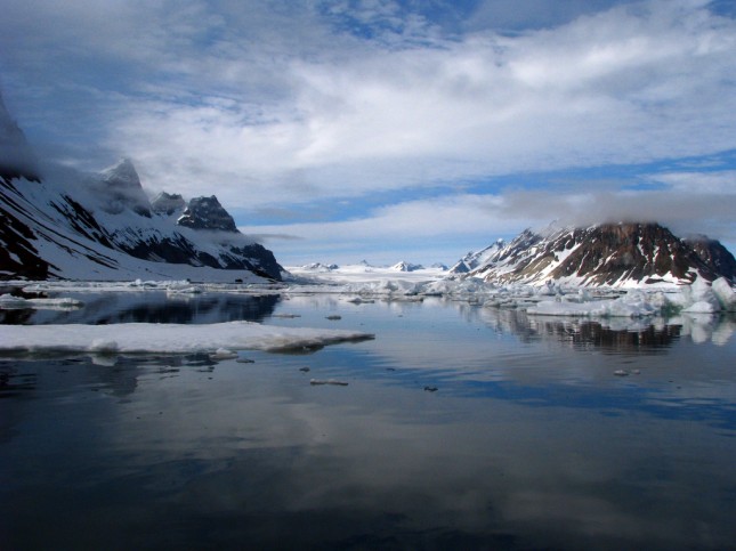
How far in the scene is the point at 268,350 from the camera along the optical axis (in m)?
22.0

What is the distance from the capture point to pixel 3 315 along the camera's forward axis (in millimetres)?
38125

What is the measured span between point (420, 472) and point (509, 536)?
90.0 inches

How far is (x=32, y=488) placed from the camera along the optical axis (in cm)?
827

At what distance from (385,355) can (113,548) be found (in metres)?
15.7

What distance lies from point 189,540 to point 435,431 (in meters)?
5.85

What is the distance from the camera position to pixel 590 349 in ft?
81.5

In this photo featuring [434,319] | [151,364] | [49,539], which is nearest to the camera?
[49,539]

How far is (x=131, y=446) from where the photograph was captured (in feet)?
33.5

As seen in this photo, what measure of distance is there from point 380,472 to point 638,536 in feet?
12.7

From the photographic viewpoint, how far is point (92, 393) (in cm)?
1403

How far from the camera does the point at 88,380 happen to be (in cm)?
1553

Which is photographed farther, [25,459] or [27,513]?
[25,459]

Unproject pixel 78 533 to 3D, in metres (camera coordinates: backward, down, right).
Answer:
(-6.98, 3.25, -3.65)

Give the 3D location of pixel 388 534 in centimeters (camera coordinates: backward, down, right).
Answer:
(-707, 330, 26)

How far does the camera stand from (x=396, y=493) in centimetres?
834

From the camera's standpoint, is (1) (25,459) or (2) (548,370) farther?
(2) (548,370)

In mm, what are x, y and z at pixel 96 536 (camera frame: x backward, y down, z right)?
(-6918, 3257, -3385)

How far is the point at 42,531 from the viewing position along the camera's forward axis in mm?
7020

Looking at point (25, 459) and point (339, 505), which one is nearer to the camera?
point (339, 505)

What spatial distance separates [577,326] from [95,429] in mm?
32850

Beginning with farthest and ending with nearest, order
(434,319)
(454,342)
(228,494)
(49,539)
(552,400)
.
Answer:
1. (434,319)
2. (454,342)
3. (552,400)
4. (228,494)
5. (49,539)

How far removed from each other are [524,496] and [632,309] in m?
44.5
